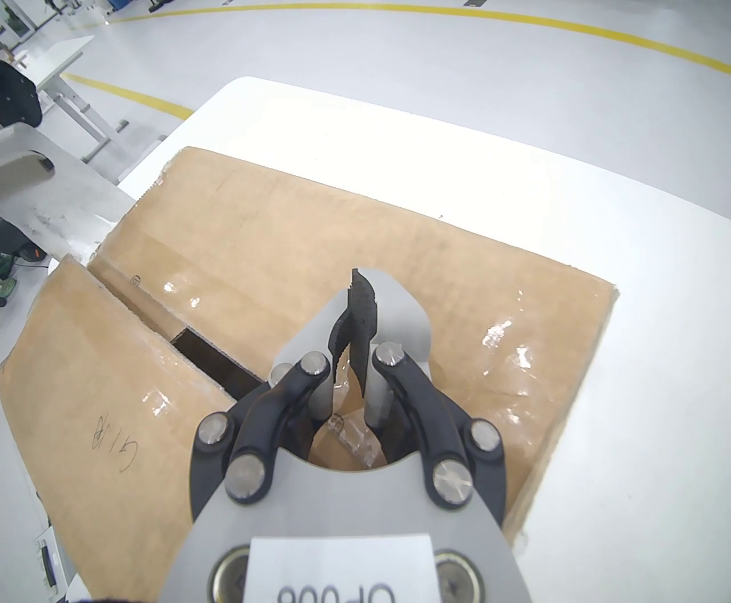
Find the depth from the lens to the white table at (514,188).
I'd say 31.4 centimeters.
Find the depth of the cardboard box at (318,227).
I'd say 15.0 centimeters.
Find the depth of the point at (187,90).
I'd say 194.4 centimeters.
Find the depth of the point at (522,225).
I'd say 29.4 centimeters.
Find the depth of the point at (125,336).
I'd say 15.1 centimeters.
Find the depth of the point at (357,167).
I'd say 39.3 centimeters.
